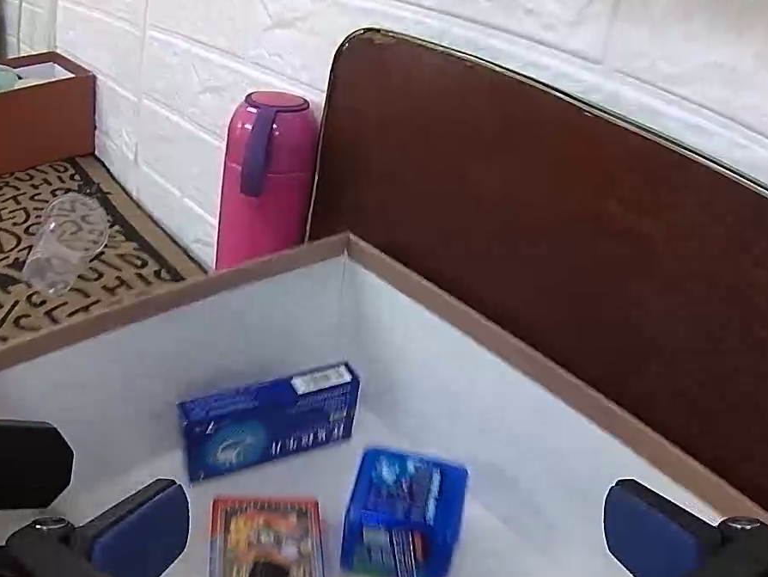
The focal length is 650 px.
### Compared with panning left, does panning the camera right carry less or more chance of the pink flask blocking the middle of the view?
less

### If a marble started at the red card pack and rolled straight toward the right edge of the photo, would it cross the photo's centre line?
yes

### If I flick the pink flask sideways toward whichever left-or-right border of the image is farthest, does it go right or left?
right

